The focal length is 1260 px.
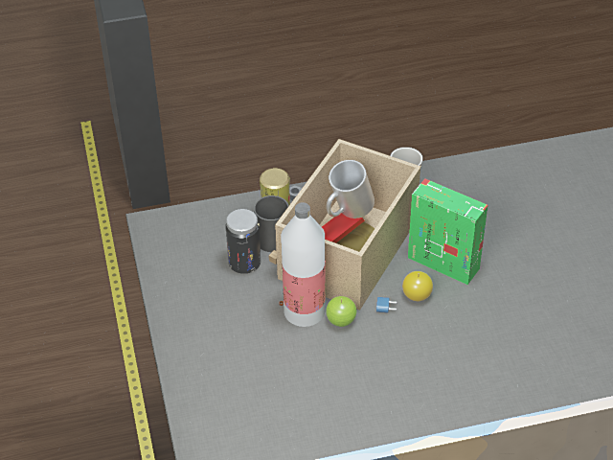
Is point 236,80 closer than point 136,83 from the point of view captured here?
No

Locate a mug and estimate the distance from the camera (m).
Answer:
(269, 219), 2.736 m

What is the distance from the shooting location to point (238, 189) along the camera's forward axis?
4.243 metres

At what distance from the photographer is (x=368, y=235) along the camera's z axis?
9.261ft

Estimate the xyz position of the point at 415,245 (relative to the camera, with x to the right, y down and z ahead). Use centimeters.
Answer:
(23.8, 3.5, 274.9)

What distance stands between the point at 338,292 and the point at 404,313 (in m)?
0.148

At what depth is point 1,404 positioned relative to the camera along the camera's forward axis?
363.3 cm

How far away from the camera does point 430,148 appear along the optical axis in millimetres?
4375

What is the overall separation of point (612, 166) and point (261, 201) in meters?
0.856

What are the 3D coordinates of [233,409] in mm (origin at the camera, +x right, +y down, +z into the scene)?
(-147, 359, 2511)

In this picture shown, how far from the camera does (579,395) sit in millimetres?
2525

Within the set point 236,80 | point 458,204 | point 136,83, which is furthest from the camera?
point 236,80

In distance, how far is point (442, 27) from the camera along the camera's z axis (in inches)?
191.09

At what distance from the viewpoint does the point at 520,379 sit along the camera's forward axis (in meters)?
2.555

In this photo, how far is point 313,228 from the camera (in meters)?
2.486

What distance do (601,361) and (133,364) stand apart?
38.53 inches

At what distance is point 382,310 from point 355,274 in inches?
4.54

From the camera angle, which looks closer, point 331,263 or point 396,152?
point 331,263
